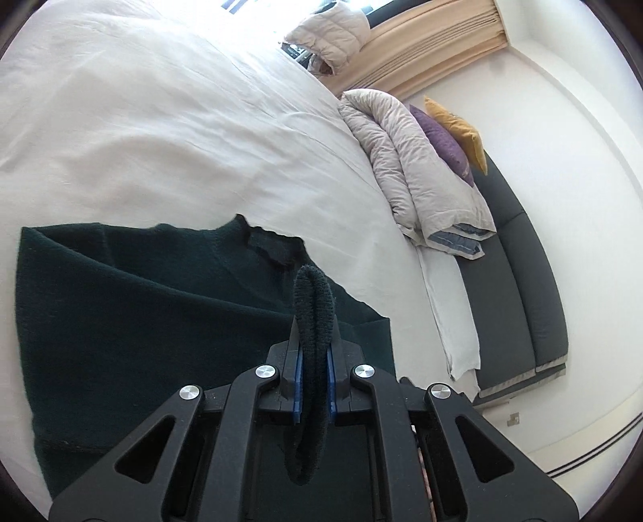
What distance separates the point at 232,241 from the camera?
26.9 centimetres

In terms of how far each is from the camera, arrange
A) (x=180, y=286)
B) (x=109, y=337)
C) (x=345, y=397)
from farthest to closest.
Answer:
(x=180, y=286) → (x=109, y=337) → (x=345, y=397)

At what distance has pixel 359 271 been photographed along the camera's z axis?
506mm

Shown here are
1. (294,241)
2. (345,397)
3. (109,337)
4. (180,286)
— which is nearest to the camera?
(345,397)

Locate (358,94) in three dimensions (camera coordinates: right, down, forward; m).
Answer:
(0.213, -0.851, 1.059)

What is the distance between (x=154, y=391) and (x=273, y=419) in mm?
148

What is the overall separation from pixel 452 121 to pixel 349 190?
818mm

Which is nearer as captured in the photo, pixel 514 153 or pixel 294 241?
pixel 294 241

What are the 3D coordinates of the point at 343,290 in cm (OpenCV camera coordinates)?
(4.6, 4.9, 41.6)

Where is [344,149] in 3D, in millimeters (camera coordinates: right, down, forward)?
(98, -395, 819)

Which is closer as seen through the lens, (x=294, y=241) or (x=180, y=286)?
(x=180, y=286)

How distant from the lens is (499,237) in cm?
121.9

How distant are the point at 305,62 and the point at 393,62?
742mm

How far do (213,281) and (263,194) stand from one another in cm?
18.0

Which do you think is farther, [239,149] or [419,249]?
[419,249]

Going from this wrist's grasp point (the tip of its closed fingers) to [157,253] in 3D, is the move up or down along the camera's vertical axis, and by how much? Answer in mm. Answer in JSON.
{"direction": "up", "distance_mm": 41}

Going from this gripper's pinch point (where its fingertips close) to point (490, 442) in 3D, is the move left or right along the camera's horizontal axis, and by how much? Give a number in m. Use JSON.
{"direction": "right", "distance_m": 0.045}

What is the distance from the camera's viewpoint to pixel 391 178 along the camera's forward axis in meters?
0.94

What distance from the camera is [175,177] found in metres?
0.25

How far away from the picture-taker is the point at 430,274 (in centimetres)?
96.2

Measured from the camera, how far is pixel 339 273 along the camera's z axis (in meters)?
0.44

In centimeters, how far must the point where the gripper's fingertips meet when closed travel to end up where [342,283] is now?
30.8

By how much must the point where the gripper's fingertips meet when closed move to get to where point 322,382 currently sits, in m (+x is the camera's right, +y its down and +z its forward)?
(0.003, 0.016, -0.035)

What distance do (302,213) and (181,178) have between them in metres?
0.22

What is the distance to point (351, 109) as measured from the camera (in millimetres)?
1095

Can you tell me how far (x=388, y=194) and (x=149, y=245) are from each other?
2.952 ft

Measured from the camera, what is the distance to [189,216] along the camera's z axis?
0.813 feet
